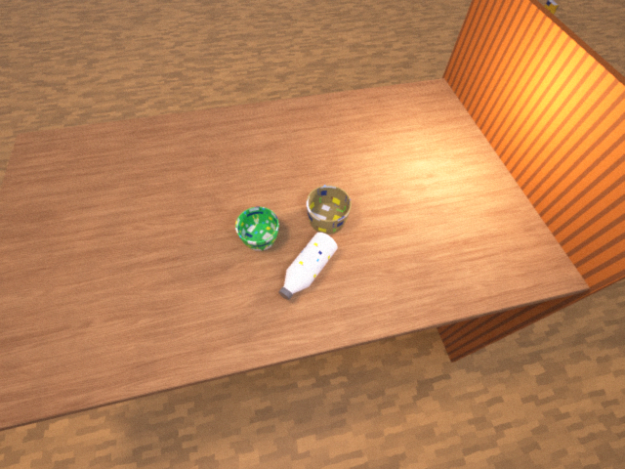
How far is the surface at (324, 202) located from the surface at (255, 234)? 0.201m
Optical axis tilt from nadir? 31°
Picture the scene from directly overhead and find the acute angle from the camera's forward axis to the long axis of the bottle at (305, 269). 33°
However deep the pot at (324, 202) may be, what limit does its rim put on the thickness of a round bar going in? 0.103m
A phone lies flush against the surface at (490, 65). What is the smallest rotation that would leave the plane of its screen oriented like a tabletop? 90°
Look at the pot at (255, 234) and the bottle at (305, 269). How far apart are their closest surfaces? 0.072m
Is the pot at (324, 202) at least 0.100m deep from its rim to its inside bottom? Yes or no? no
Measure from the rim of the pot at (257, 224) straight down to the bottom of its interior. 0.056m
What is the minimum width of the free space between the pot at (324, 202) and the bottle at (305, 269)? 0.022m
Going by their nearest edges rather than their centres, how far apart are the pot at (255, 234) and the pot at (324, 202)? 0.075m
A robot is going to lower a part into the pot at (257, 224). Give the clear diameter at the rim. 0.096m
